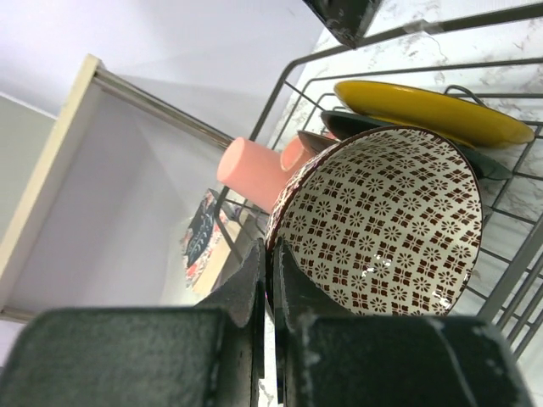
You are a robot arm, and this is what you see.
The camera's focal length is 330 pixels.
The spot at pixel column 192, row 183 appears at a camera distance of 27.9 inches.
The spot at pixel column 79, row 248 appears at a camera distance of 25.6 inches.
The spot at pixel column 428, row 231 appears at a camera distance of 7.4 inches.
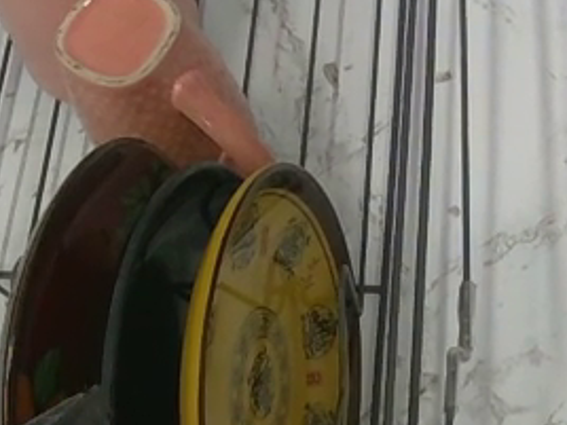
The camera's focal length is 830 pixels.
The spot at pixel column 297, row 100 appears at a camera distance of 16.4 inches.
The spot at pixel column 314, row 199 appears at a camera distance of 11.8 inches.
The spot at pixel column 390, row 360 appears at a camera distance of 14.1 inches.
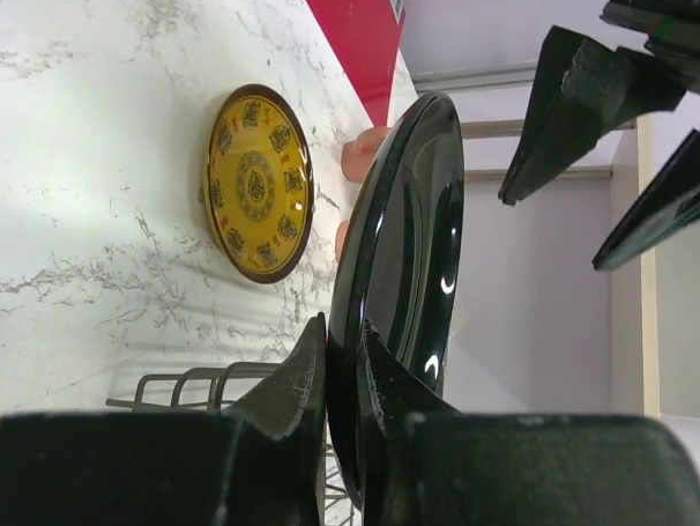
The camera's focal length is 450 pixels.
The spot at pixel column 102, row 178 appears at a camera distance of 9.2 inches.
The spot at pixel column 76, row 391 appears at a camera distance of 8.7 inches.
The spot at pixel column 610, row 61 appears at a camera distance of 8.0 inches.
